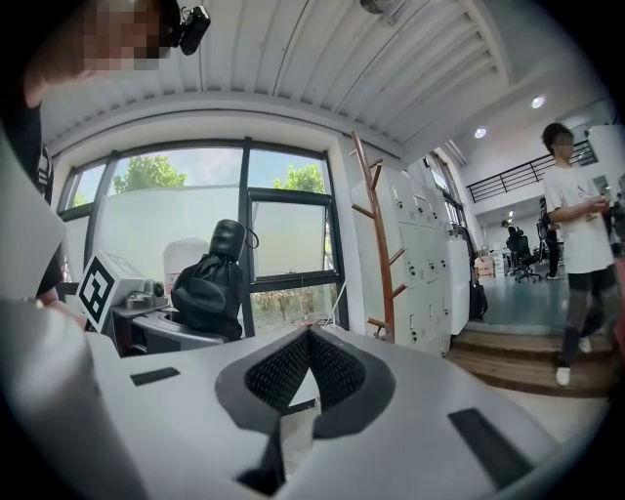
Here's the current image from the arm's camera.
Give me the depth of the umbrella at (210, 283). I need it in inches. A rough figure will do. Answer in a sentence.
From the lens, the umbrella at (210, 283) is about 5 inches away.
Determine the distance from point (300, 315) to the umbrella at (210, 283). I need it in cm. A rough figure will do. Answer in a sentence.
The estimated distance from the umbrella at (210, 283) to point (300, 315) is 137 centimeters.
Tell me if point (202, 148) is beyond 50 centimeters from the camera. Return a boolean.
true
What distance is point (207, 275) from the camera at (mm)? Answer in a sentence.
From the viewpoint of this photo, point (207, 275) is 138 millimeters away.
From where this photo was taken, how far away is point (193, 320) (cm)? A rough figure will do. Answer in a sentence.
Seen from the camera, point (193, 320) lies at a depth of 12 centimeters.
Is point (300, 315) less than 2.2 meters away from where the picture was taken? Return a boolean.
true
